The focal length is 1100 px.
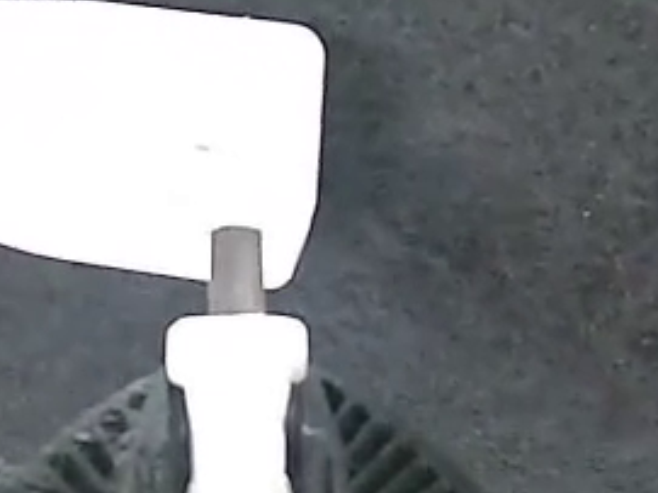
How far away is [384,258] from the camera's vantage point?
158 millimetres

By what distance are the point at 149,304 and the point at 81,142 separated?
0.044 metres

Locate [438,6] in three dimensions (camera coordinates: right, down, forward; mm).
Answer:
(13, -29, 133)

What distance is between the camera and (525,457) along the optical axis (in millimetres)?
178

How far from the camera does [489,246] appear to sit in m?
0.154

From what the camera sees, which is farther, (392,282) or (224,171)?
(392,282)

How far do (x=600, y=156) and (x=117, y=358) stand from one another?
0.082 m

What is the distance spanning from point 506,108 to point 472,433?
0.195ft

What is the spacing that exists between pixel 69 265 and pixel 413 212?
5.4cm

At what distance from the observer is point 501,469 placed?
0.593 ft

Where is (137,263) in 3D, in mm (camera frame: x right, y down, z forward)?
(-24, 2, 140)

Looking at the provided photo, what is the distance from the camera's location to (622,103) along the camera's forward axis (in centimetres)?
13.8

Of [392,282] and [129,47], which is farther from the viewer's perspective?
[392,282]

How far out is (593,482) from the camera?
0.588ft

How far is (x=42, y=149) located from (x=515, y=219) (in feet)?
0.208

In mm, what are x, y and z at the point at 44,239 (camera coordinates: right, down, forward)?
(-36, -1, 140)

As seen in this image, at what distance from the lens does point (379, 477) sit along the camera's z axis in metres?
0.111

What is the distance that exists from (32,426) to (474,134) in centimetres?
9.6

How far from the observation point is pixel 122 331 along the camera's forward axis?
17.3 cm

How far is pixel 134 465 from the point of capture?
0.113m
